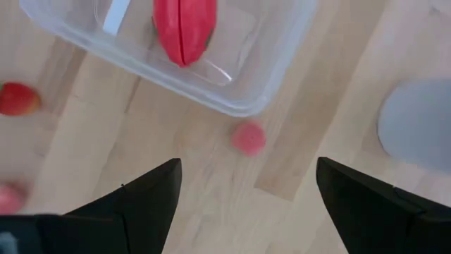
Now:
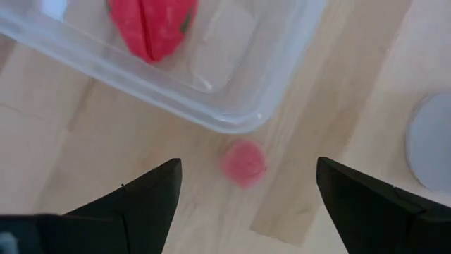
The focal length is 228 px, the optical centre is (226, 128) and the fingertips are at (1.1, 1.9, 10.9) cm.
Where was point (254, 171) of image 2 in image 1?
[256, 143]
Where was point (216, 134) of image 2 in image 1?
[228, 117]
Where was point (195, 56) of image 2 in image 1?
[213, 58]
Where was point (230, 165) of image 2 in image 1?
[238, 140]
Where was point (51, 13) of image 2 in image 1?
[109, 30]
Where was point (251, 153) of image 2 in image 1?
[254, 131]
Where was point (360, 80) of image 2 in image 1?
[342, 72]
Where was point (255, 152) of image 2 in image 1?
[257, 129]
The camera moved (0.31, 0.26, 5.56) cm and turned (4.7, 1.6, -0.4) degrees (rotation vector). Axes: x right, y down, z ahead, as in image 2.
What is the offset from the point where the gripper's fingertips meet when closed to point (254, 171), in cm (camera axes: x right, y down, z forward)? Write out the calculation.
Same point in image 1: (256, 143)
Lens distortion: small
With the camera's turn undone = (256, 143) rotated by (-4.7, -1.6, 0.4) degrees = (250, 162)
Shift in y = 162 - 171 = -9 px, too small to triangulate
Depth by eye ≈ 14.4 cm
Right of the camera = (x - centre x) * depth / focal length = (254 - 226) * 14.4 / 228 = 1.8 cm
Down from the camera = (y - centre y) * depth / focal length = (171 - 128) * 14.4 / 228 = 2.7 cm
Offset = (right, down, depth) - fingertips = (1.8, 2.7, 14.4) - (1.1, 1.9, 10.9) = (0.7, 0.8, 3.5) cm
If I closed now, would that point be between the fingertips? no
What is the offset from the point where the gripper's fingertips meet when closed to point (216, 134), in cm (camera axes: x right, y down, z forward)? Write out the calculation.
Same point in image 1: (228, 117)
Lens distortion: small
With the camera's turn undone = (228, 117) rotated by (-4.7, -1.6, 0.4) degrees = (222, 136)
Shift in x = 222 - 216 = 6 px, too small to triangulate
Depth by eye ≈ 16.3 cm
Right of the camera = (x - centre x) * depth / focal length = (216 - 226) * 16.3 / 228 = -0.7 cm
Down from the camera = (y - centre y) * depth / focal length = (134 - 128) * 16.3 / 228 = 0.4 cm
Offset = (right, down, depth) - fingertips = (-0.7, 0.4, 16.3) - (1.1, 1.9, 10.9) = (-1.8, -1.5, 5.4) cm
If I closed now, would that point be between the fingertips? no
